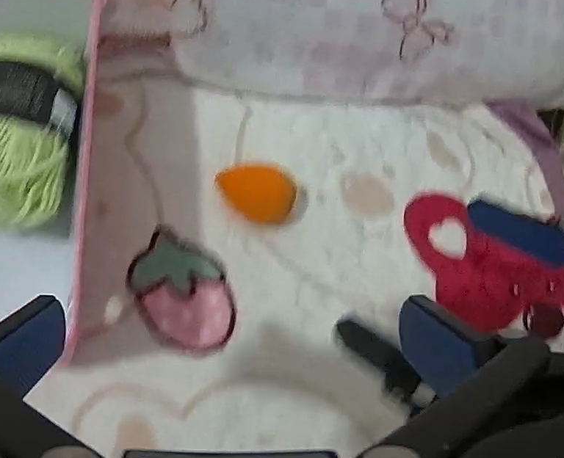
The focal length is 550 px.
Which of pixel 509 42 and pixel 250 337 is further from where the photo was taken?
pixel 509 42

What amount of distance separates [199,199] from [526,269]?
29.4cm

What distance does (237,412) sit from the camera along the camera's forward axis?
1.068 feet

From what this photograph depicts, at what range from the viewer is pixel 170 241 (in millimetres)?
355

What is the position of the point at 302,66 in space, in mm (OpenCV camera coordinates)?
(17, -125, 413)

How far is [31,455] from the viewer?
62 millimetres

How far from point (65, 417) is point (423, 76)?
1.246 ft

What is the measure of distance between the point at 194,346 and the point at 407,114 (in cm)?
28.2

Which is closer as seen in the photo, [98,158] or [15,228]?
[15,228]

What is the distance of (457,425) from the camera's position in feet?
0.237

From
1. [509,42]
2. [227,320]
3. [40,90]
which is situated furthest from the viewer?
[509,42]

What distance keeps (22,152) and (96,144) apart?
3.78 inches

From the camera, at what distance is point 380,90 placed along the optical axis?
453 mm

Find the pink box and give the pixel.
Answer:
[78,161]

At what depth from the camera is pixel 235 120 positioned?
40.7 cm

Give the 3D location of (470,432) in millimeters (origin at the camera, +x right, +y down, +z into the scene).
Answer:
(27, 29, 71)

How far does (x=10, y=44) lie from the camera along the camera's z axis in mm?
287

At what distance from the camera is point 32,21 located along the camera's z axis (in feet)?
0.972
